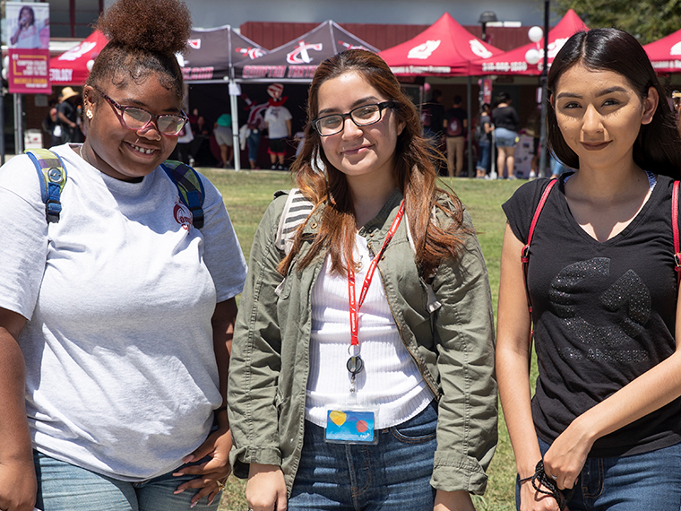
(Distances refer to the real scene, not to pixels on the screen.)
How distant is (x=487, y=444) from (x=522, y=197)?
0.70 metres

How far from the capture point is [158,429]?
2.11 meters

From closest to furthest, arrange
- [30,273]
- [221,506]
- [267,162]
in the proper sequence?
[30,273], [221,506], [267,162]

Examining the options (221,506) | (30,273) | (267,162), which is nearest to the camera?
(30,273)

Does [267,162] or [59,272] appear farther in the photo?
[267,162]

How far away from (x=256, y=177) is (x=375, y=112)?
56.5 ft

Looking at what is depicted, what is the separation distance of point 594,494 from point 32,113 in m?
32.2

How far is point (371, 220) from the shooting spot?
88.5 inches

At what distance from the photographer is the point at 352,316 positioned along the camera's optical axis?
2121mm

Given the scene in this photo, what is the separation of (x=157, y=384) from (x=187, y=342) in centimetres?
14

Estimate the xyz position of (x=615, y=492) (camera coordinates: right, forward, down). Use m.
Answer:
(0.71, 1.96, 0.61)

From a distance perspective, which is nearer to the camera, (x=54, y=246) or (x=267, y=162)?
(x=54, y=246)

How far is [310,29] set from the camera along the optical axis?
2787cm

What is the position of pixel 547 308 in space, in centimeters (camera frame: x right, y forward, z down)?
(57, 208, 15)

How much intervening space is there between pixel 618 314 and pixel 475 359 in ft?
1.31

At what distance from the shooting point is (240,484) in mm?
3965

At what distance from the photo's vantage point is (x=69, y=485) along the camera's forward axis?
6.65 feet

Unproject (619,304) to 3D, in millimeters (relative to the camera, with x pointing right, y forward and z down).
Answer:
(720, 1958, 126)

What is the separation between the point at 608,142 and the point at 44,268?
154 centimetres

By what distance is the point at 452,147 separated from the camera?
2065 cm

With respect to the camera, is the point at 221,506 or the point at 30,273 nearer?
the point at 30,273

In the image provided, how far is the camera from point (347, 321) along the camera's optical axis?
2136 mm

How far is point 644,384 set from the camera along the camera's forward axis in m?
1.91
